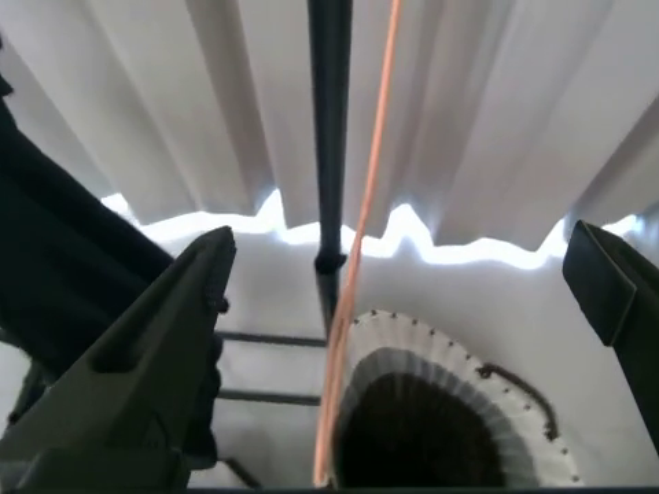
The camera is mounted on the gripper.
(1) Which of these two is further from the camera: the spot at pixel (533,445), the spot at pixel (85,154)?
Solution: the spot at pixel (85,154)
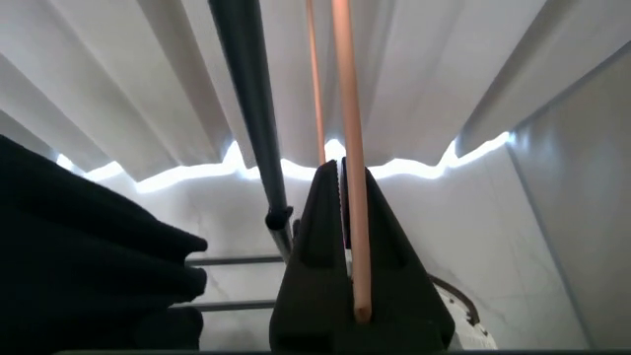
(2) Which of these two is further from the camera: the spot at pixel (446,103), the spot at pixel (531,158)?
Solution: the spot at pixel (531,158)
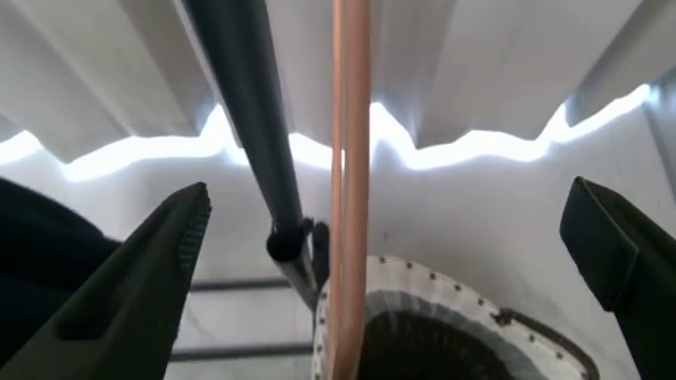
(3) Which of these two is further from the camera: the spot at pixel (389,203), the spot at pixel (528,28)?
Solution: the spot at pixel (389,203)
